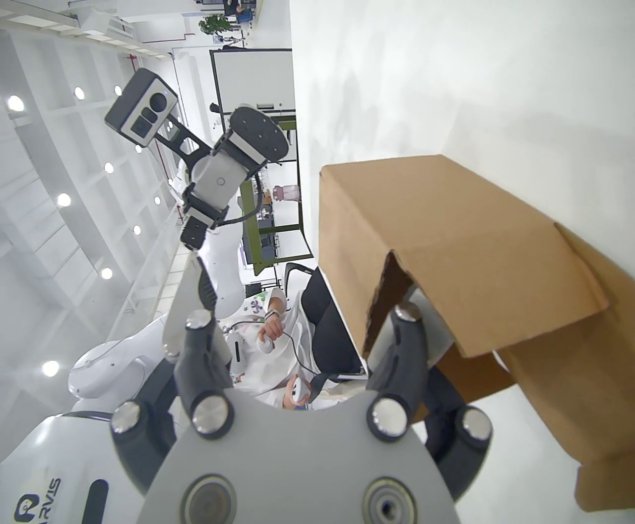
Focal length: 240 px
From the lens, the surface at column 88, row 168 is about 3957 mm away.
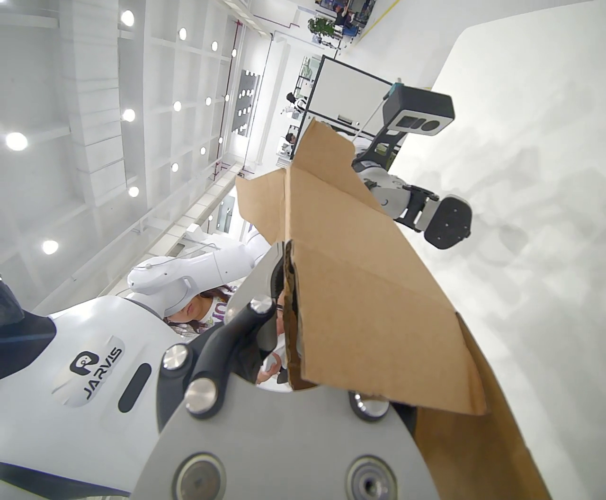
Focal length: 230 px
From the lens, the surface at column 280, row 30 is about 4673 mm away.
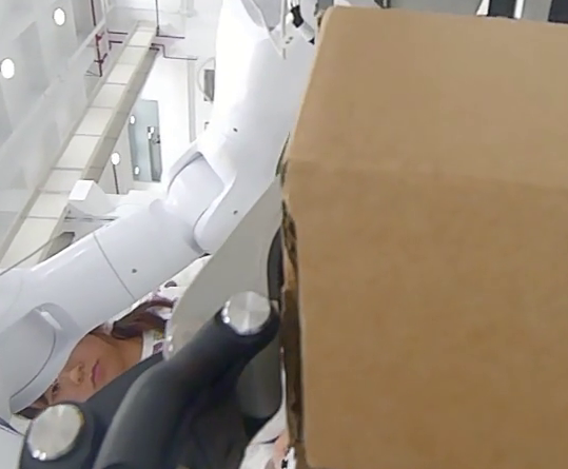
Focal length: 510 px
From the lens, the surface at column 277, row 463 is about 931 mm away.
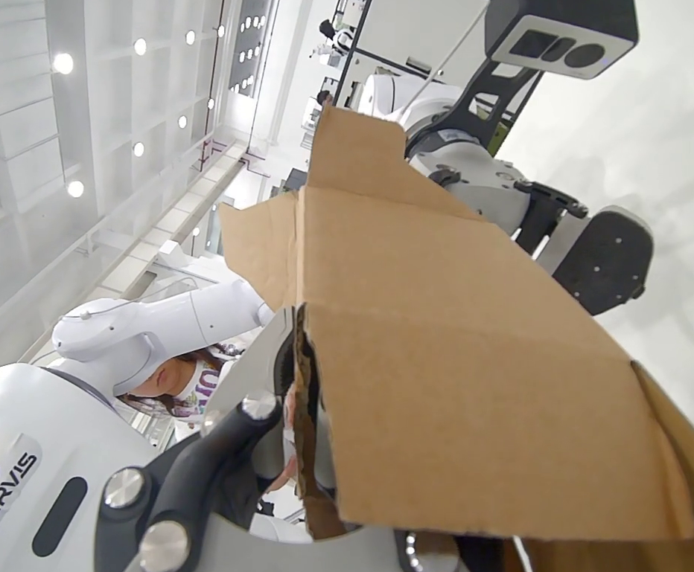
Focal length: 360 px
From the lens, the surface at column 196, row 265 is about 5295 mm away.
